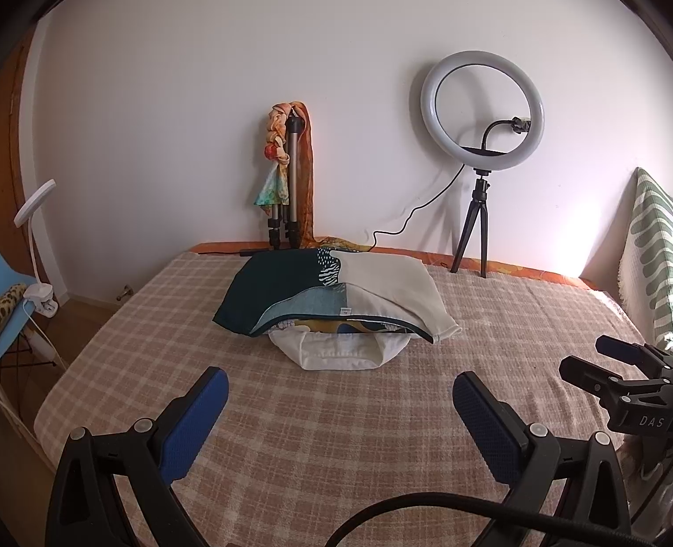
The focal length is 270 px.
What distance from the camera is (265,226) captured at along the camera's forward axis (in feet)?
2.21

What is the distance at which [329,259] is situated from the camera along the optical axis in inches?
17.56

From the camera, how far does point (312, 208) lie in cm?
59.0

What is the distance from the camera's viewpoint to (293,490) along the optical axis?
185mm

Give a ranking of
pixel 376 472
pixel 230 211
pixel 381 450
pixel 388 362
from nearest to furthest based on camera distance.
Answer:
1. pixel 376 472
2. pixel 381 450
3. pixel 388 362
4. pixel 230 211

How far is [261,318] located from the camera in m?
0.34

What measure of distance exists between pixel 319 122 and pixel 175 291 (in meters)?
0.47

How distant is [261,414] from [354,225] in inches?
18.88

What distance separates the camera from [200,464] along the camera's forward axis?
0.20m

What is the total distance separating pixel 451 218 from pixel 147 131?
0.86 m

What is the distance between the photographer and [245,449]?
8.59 inches

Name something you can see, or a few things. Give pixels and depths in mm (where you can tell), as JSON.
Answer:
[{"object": "tripod", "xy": [480, 193], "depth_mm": 486}, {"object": "checked bed cover", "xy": [334, 426], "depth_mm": 250}, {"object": "scarf", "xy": [281, 179], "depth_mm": 536}, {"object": "green patterned cushion", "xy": [652, 258]}, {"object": "white garment", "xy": [340, 352], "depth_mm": 326}]

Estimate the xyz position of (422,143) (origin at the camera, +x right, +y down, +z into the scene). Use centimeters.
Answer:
(18.4, -28.3, 51.9)

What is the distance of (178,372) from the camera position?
0.993 feet

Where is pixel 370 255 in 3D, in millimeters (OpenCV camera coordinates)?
(59, -32, 471)

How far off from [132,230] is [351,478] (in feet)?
3.14

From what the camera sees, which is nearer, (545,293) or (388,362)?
(388,362)

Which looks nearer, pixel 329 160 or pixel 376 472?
pixel 376 472
